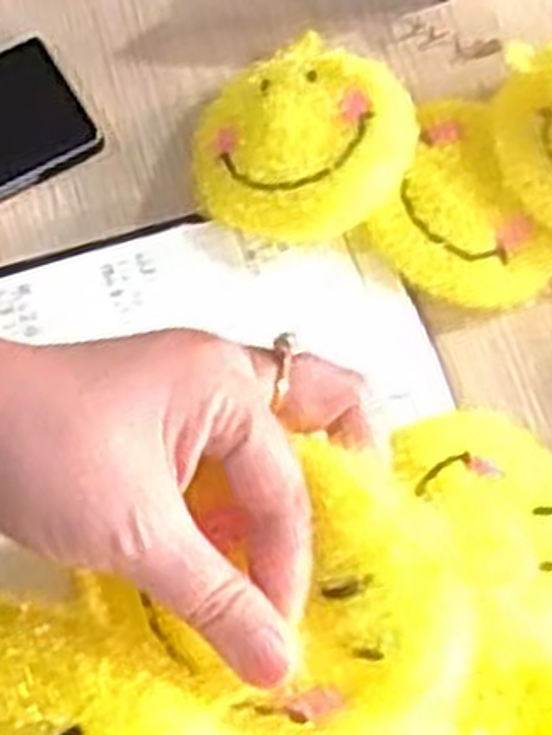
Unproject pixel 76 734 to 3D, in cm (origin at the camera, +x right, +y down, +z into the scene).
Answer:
(-5.2, 9.4, 33.6)

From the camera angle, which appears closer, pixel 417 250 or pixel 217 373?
pixel 217 373

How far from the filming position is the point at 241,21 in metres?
0.705

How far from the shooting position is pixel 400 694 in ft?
1.233

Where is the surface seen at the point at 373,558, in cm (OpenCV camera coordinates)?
(2.6, 5.1, 35.5)

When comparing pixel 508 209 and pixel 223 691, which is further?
pixel 508 209

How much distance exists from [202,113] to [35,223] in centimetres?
10.6

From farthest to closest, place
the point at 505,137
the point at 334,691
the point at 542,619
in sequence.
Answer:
1. the point at 505,137
2. the point at 542,619
3. the point at 334,691

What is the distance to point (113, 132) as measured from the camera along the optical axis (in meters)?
0.680

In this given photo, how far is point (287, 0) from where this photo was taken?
0.708 metres

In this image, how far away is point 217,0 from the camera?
2.318 feet

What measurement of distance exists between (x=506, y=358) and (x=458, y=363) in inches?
0.96

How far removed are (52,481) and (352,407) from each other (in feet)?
0.311

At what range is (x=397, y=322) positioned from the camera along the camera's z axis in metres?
0.644

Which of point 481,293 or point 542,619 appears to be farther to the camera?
point 481,293

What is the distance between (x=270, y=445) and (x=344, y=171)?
30.0cm

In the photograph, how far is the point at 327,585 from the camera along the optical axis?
1.180 ft

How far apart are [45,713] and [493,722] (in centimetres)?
28.9

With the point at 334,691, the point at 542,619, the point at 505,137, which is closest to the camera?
the point at 334,691

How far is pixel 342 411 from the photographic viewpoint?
1.215 feet

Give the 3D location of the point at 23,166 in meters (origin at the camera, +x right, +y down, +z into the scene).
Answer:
(-0.131, -0.104, 0.652)

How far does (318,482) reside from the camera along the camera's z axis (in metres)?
0.356

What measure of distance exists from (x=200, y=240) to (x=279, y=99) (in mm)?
82
